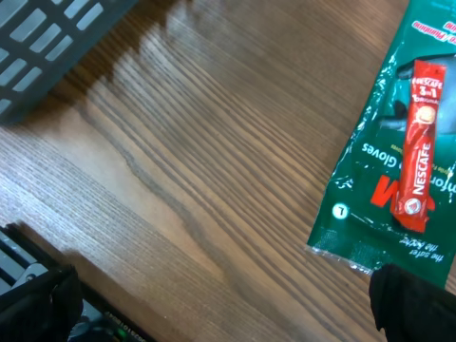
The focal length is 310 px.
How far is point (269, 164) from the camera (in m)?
0.300
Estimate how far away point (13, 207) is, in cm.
29.6
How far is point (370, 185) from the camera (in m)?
0.284
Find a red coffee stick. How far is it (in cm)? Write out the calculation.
Pixel: (410, 209)
Edges: (408, 228), (433, 64)
Size in pixels = √((433 - 408)² + (228 - 64)²) = 166 px
True size ≈ 15.5 cm
Distance from the camera = focal length · true size / size in pixels = 310 · 15.5 / 166 = 28.9 cm
